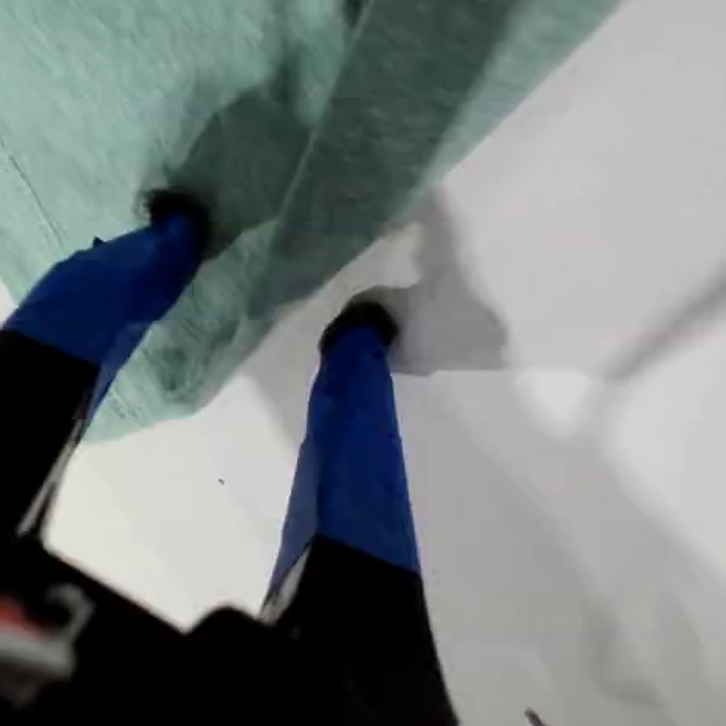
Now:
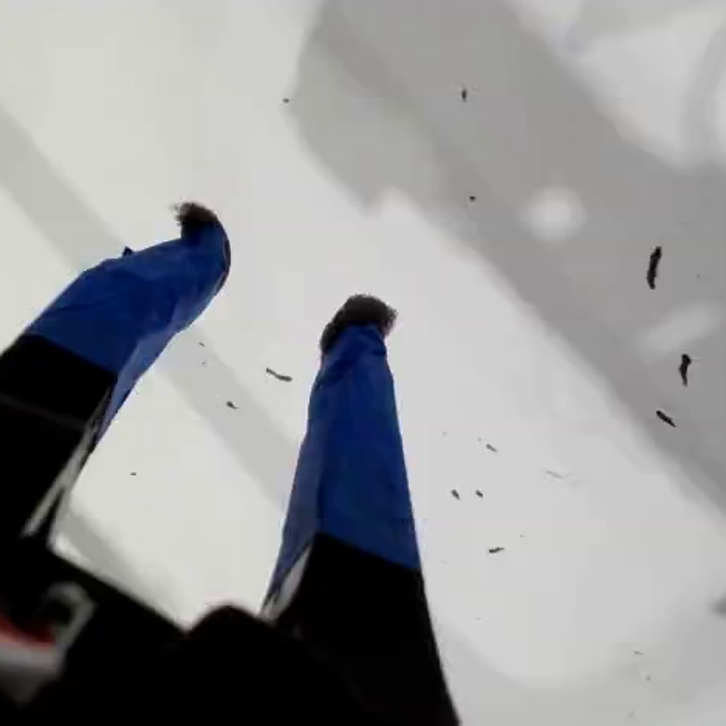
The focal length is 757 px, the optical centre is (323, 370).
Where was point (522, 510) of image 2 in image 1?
out of view
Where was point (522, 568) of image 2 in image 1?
out of view
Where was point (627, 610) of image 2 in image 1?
out of view
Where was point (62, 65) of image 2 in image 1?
out of view
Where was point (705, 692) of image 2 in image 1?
out of view
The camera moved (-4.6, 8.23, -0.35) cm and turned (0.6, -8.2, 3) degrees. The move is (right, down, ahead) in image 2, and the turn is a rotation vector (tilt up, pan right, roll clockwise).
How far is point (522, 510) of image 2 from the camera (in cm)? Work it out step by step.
Match in image 1: out of view, so can't triangulate
Depth by eye ≈ 25.3 cm
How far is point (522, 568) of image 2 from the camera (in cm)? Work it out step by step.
Match in image 1: out of view, so can't triangulate
Depth by eye ≈ 26.8 cm
